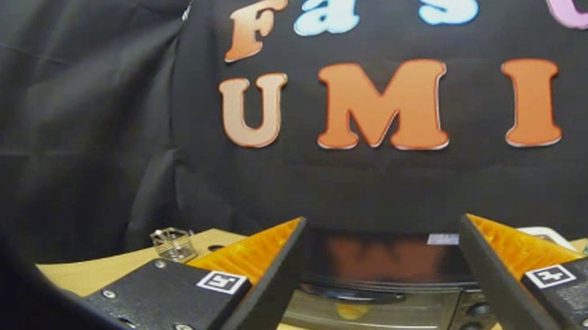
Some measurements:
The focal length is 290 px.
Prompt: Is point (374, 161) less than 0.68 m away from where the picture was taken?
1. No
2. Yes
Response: 1

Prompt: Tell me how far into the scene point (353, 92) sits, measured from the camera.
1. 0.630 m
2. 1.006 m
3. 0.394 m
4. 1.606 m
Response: 2

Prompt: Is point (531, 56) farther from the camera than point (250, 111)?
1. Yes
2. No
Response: 2

